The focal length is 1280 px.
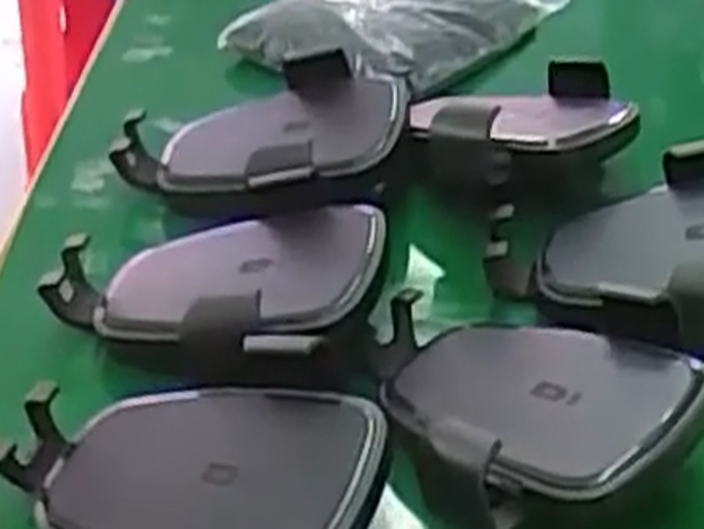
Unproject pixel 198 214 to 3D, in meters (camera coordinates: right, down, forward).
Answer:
(-0.061, -0.020, 0.508)

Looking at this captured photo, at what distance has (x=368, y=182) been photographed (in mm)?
490

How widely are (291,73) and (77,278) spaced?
0.14 metres

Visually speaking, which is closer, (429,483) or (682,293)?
(429,483)

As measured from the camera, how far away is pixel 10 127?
69.33 inches

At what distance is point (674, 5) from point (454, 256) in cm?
26.9

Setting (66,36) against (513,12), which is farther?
(66,36)

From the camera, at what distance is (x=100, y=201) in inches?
20.95

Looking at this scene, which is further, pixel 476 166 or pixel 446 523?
pixel 476 166

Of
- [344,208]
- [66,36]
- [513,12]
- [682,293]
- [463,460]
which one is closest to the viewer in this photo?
[463,460]

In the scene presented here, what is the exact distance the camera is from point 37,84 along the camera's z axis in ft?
5.46

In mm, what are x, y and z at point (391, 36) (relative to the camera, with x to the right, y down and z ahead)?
(18, -105, 588)

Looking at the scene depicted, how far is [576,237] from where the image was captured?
1.635 feet

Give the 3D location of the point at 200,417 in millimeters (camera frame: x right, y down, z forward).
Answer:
(-46, 46, 394)

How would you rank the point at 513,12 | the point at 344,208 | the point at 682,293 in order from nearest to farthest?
the point at 682,293, the point at 344,208, the point at 513,12

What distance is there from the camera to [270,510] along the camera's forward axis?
34.9 centimetres

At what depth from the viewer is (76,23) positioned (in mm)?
1555

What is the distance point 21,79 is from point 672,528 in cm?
142.4

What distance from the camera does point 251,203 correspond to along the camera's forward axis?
478 mm

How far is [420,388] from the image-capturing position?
408 mm

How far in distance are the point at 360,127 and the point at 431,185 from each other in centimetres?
3.6

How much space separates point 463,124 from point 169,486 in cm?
18.6

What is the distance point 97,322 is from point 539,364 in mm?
152
